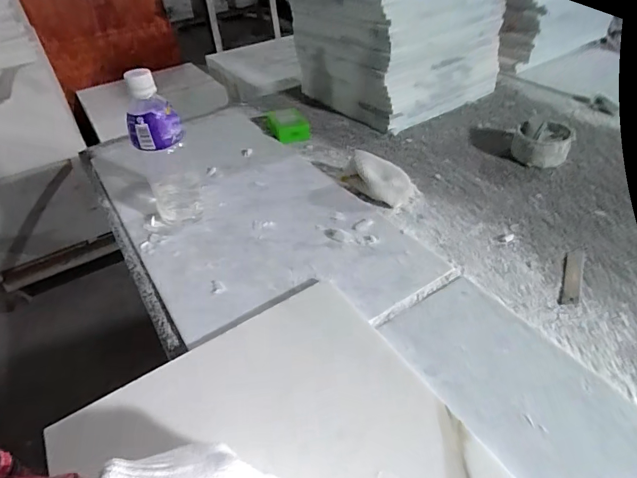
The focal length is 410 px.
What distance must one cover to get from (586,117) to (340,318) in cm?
61.6

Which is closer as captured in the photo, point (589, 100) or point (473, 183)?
point (473, 183)

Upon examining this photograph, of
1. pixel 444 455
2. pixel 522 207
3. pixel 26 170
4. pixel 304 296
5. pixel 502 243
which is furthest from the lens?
pixel 26 170

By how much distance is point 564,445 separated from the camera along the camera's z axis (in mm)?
334

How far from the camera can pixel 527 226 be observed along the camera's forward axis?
54.0 centimetres

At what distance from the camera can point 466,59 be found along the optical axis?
75.1cm

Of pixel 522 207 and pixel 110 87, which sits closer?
pixel 522 207

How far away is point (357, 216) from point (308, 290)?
0.150m

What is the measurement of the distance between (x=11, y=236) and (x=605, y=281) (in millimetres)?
1812

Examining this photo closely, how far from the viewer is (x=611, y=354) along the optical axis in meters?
0.400

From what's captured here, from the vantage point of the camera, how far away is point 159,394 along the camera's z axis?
392mm

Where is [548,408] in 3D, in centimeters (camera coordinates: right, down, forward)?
(19.7, 14.5, 35.5)

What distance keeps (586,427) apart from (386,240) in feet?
0.910

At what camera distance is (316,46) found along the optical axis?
0.789 metres

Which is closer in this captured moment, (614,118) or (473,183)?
(473,183)

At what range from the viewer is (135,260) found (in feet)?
1.826

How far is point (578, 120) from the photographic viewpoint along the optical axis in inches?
28.41

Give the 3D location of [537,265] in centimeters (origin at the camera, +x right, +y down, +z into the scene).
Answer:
(25.9, 3.2, 49.0)

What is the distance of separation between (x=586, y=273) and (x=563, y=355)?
0.124 m

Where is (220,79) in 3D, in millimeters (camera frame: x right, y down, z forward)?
(-517, -840, 2179)

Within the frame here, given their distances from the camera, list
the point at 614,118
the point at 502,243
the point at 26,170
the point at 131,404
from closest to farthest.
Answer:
the point at 131,404 < the point at 502,243 < the point at 614,118 < the point at 26,170

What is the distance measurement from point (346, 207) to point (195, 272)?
22.5cm

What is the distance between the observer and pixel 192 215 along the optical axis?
0.590 metres
